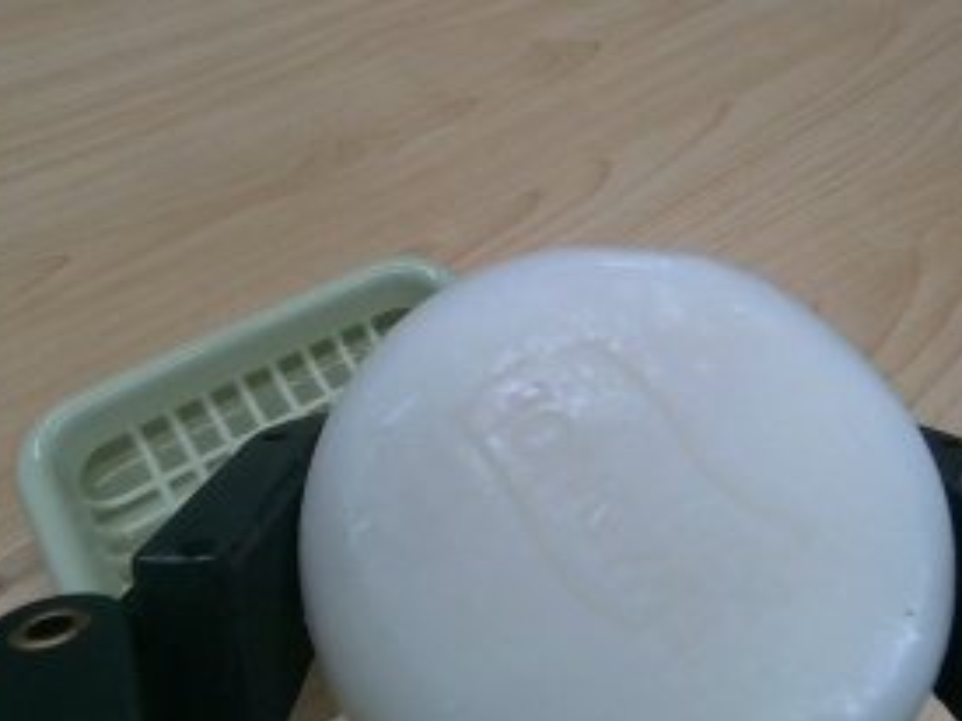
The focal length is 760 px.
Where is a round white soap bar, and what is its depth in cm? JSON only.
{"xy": [631, 533], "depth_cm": 6.7}
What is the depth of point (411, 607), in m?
0.067
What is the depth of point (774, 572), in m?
0.066
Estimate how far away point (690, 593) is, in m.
0.066
